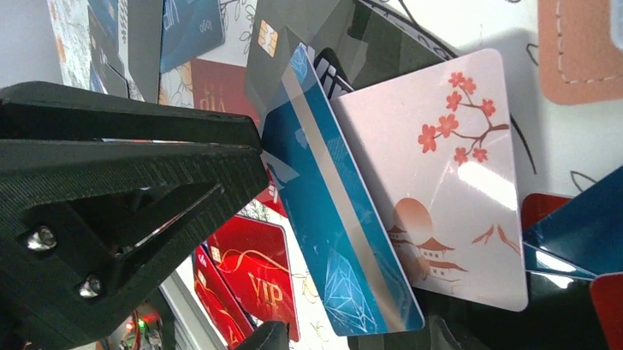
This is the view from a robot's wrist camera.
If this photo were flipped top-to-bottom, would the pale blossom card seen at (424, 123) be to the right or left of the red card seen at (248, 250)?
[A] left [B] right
B
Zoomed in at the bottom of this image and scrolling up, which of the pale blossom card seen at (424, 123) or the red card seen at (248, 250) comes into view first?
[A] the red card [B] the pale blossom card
A
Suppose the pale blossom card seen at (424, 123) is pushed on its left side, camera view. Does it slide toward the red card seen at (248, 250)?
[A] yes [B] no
B
